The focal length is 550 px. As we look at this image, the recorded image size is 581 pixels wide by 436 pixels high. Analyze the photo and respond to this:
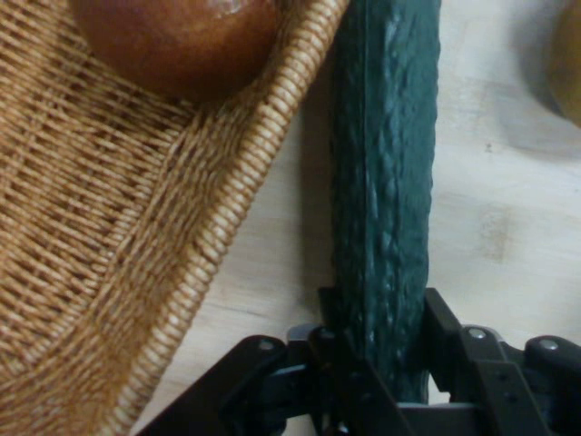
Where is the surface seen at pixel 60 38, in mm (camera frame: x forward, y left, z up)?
(222, 93, 72)

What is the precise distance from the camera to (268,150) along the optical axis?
0.149m

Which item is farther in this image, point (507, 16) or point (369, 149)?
point (507, 16)

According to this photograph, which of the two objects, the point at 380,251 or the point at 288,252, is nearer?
the point at 380,251

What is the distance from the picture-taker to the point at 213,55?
0.173 meters

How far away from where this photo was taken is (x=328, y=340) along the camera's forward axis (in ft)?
0.432

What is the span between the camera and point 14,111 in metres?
0.221

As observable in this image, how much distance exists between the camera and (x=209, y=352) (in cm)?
21.9

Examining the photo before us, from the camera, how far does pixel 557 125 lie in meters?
0.222

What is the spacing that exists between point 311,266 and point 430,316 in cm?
7.1

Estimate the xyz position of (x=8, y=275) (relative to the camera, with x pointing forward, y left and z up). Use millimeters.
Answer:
(217, 110, -23)

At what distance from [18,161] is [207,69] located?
96 millimetres

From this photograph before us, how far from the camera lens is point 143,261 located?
8.39 inches

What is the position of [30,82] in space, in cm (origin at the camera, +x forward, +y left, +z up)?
(22.2, 10.4, 5.4)

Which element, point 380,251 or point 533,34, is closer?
point 380,251

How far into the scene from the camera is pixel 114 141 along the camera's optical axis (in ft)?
0.724

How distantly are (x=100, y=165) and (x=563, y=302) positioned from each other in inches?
7.47

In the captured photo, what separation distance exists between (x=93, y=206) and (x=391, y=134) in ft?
0.411

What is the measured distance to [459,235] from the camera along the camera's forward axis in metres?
0.220

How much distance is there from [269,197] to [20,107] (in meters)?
0.105

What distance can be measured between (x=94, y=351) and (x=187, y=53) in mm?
117
